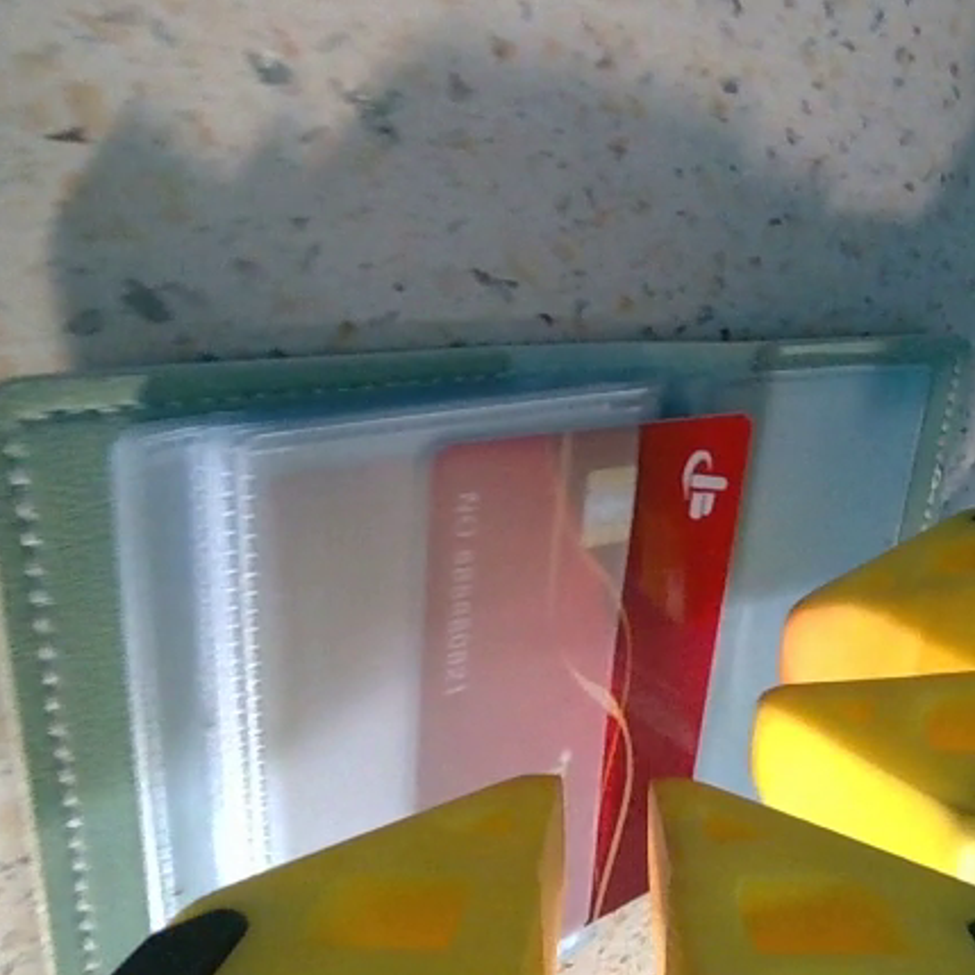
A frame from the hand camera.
Am I to the right of the holder @ x=30, y=614, meaning I should slide left?
Yep.
Relative to the gripper, how far over to the left or right is the red card @ x=671, y=614 (cm)?
1.0 cm right.
How much approach distance remains between the fingertips and the holder @ x=30, y=614 (cm)?
~0.7 cm.
How much more must the gripper move forward for its fingers to be level with the red card @ x=671, y=614 (cm)?
~4.6 cm.
